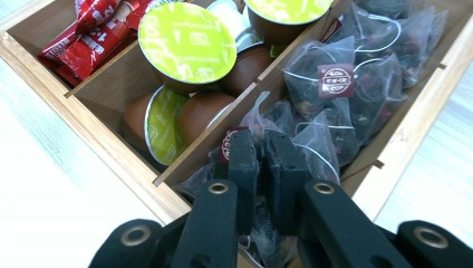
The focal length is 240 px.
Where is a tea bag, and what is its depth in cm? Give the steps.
Pixel: (316, 55)
Edge pixels: (290, 96), (353, 39)
Size in pixels = sqrt((353 - 290)^2 + (96 - 39)^2) = 85 px
True size: about 5.1 cm
Distance = focal length * true size / size in pixels = 240 * 5.1 / 85 = 14.4 cm
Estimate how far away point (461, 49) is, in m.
0.131
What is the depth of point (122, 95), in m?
0.151
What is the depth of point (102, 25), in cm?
16.0
